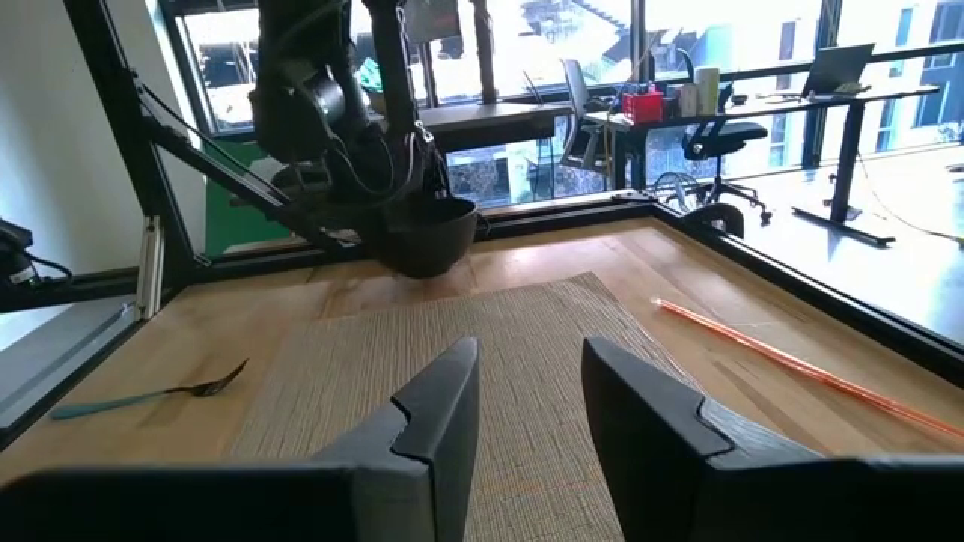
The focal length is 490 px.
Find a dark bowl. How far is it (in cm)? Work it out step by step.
Position in the image: (419, 249)
Endpoints: (379, 260), (477, 214)
Apparent span = √((477 - 379)² + (260 - 214)²) = 108 px
Physical span ≈ 13.2 cm
Depth = focal length · physical span / apparent span = 490 · 13.2 / 108 = 59.9 cm
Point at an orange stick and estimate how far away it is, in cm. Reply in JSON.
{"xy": [791, 362], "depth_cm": 39.5}
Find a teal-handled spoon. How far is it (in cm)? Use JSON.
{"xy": [208, 389], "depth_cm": 45.2}
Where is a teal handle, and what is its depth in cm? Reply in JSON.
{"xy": [71, 411], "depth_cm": 44.2}
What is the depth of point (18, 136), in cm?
243.5
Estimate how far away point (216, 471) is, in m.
0.035
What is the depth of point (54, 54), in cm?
256.0
